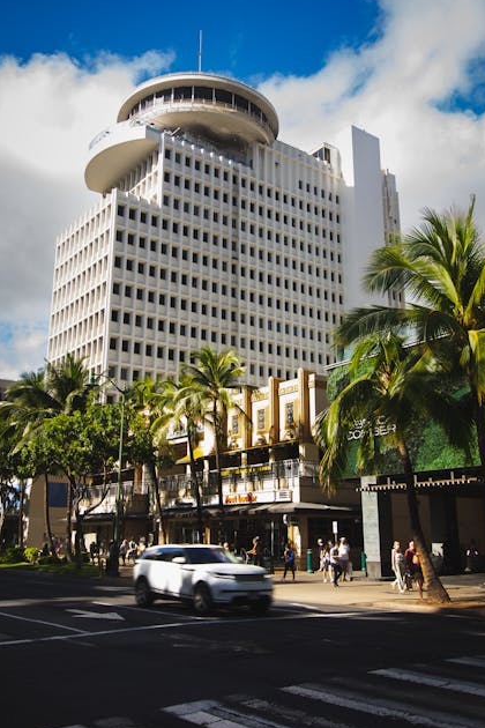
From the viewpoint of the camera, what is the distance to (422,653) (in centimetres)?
1087

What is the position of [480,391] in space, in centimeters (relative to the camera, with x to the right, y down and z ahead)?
(570, 65, 1671)

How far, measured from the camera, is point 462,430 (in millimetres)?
19316

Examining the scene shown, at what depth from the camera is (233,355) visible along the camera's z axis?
3867 cm

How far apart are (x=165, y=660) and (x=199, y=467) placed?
130 feet

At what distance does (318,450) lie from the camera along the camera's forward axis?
39715 mm

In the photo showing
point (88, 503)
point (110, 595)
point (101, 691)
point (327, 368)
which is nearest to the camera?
point (101, 691)

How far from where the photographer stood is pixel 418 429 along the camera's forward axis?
2901 centimetres

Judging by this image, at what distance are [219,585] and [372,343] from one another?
8.20m

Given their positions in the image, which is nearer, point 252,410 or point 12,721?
point 12,721

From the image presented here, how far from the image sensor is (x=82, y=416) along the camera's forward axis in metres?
41.7

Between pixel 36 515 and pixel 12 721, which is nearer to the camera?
pixel 12 721

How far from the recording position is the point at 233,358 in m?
38.5

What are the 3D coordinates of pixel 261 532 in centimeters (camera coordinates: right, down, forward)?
(115, 1011, 4247)

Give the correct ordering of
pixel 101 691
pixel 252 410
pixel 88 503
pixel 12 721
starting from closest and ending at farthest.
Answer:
pixel 12 721 < pixel 101 691 < pixel 252 410 < pixel 88 503

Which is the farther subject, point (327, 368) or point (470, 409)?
point (327, 368)

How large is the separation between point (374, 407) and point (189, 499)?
28.4m

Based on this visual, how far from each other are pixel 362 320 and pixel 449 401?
3429 millimetres

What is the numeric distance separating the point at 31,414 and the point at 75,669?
3861 cm

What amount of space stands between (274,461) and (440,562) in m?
12.3

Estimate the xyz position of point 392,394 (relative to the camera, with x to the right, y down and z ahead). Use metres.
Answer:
(4.07, 0.83, 19.04)

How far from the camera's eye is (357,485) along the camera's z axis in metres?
39.8

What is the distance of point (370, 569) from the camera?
102 feet
